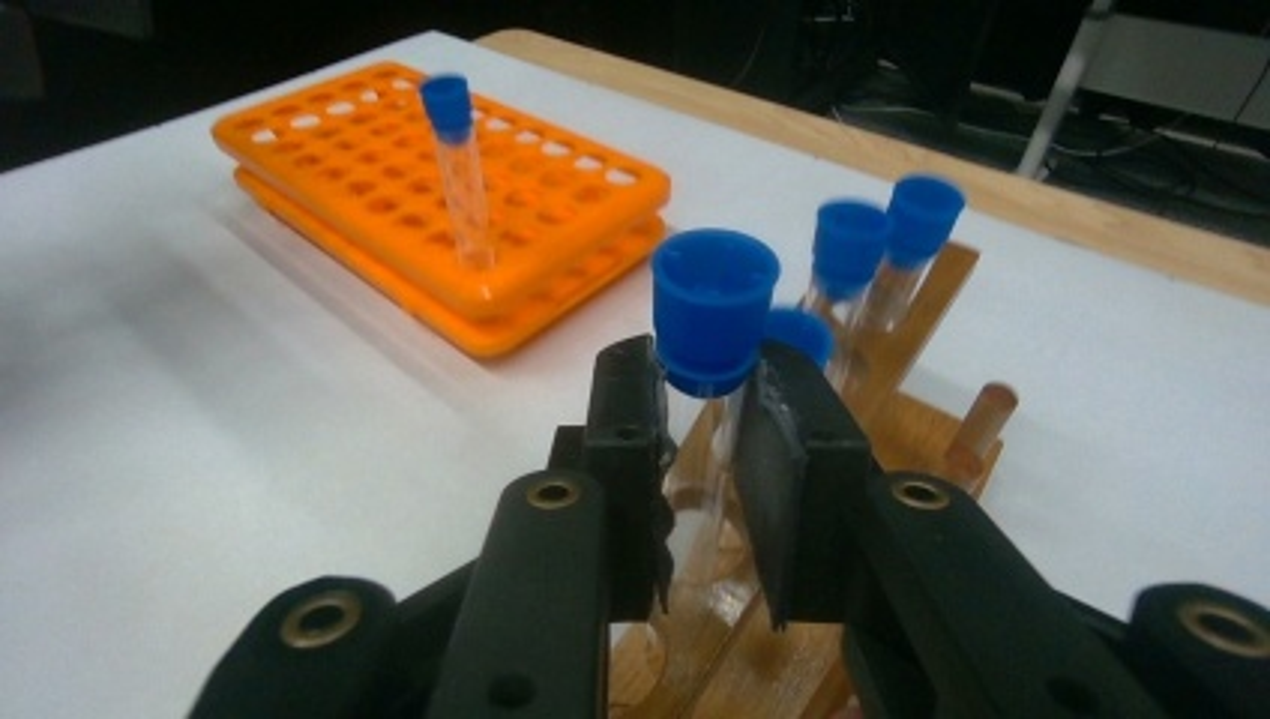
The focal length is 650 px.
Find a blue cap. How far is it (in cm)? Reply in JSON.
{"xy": [717, 268], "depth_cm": 7.4}
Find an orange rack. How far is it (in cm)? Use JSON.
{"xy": [327, 145], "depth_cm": 34.0}
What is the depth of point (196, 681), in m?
0.196
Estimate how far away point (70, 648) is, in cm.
20.4
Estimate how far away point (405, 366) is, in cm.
28.9
